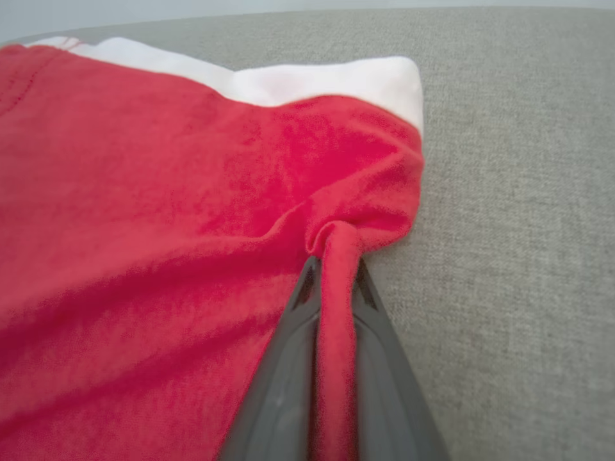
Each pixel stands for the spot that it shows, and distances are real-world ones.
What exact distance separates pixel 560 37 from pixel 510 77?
5.4 centimetres

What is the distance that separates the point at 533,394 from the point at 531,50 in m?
0.171

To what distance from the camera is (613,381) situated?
0.066m

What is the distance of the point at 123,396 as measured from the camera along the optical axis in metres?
0.092

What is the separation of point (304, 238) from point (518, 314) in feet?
0.229

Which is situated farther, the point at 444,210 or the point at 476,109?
the point at 476,109

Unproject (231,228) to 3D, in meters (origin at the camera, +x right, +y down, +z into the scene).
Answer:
(-0.028, 0.000, 0.120)

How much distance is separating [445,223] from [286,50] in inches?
6.53

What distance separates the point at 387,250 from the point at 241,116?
0.090 meters

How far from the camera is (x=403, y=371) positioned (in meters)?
0.061

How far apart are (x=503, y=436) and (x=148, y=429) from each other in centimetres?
9.4

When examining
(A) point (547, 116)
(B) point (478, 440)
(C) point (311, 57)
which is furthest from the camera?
(C) point (311, 57)

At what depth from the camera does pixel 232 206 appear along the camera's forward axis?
0.410 feet

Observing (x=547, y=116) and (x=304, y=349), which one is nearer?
(x=304, y=349)

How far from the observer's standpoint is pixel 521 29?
171mm

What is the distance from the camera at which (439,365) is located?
0.080 meters

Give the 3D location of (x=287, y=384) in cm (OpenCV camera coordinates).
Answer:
(-0.4, 3.2, 6.2)

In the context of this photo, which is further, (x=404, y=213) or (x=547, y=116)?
(x=547, y=116)

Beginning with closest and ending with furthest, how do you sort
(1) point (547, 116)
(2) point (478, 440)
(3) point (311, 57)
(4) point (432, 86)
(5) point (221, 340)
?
(2) point (478, 440) < (5) point (221, 340) < (1) point (547, 116) < (4) point (432, 86) < (3) point (311, 57)

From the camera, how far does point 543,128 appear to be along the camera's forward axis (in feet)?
0.387

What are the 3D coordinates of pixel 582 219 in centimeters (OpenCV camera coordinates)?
(9.0, -0.4, 9.2)

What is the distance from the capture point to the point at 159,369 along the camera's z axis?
0.315 ft

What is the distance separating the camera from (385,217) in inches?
4.03
